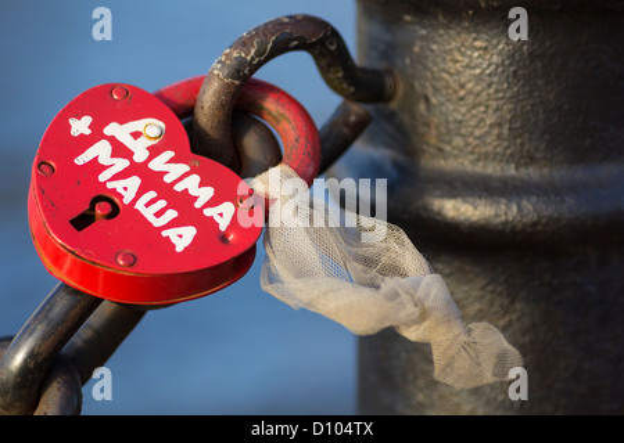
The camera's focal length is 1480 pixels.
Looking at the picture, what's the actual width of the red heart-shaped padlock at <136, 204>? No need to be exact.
about 8 cm

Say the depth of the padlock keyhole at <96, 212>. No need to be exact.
about 51 cm

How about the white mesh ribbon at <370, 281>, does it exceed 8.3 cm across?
no

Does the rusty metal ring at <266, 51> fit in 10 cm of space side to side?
yes

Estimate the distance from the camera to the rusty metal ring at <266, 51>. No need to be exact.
about 54 cm

